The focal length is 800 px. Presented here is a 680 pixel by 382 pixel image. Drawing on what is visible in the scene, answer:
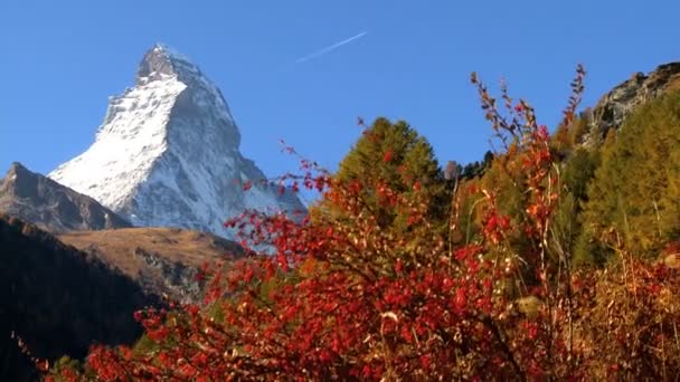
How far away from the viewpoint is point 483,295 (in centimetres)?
462

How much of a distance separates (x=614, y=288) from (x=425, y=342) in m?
2.97

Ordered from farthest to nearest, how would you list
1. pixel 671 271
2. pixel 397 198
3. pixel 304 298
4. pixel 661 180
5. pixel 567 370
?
1. pixel 661 180
2. pixel 671 271
3. pixel 397 198
4. pixel 304 298
5. pixel 567 370

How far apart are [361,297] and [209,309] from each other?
2.25 meters

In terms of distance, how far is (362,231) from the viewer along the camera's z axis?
5.70m

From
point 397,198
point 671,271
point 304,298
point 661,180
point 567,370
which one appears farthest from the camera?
point 661,180

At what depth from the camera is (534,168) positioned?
14.1ft

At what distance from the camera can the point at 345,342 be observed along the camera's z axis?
16.6ft

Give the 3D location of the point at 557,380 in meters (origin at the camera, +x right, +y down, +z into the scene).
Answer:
(1.12, 0.98, 4.12)

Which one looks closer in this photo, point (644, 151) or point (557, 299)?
point (557, 299)

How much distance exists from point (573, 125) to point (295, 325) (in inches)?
115

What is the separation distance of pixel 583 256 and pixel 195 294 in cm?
2303

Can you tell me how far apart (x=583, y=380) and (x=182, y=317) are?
345cm

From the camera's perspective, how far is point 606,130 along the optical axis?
5794 centimetres

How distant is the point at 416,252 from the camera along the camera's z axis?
17.2 ft

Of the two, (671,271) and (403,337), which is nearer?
(403,337)

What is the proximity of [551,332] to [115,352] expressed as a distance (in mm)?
3693

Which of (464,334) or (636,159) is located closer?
(464,334)

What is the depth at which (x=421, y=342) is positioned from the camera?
470 centimetres

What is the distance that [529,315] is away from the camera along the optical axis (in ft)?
18.0

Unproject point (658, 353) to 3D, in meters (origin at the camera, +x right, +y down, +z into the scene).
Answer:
(2.14, 1.09, 5.39)

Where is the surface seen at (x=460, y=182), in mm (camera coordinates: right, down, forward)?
(900, -63, 5996)

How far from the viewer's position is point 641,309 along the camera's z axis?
566cm
